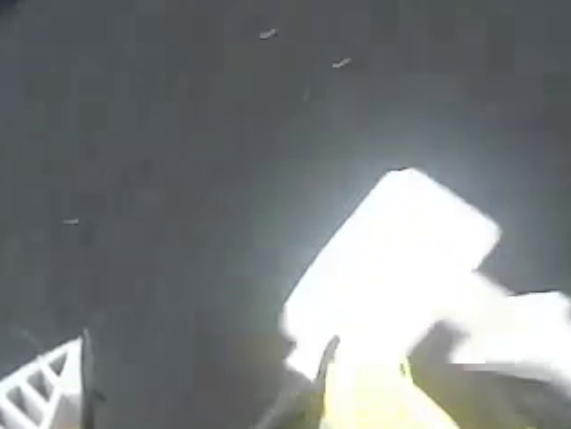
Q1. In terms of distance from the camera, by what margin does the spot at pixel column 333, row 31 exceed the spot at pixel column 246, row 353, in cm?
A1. ~4.7 centimeters.

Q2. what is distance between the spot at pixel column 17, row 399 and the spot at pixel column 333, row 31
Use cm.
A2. ~17.5 centimeters.

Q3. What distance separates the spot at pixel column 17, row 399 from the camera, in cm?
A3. ~10.7 centimeters.

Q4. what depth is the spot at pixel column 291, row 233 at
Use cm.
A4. ~22.4 centimeters.

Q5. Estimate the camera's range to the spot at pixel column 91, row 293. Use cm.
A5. ~21.0 centimeters.

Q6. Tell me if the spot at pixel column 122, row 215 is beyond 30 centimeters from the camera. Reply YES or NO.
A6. NO.

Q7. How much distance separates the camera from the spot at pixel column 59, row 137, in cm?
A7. ~23.0 centimeters.

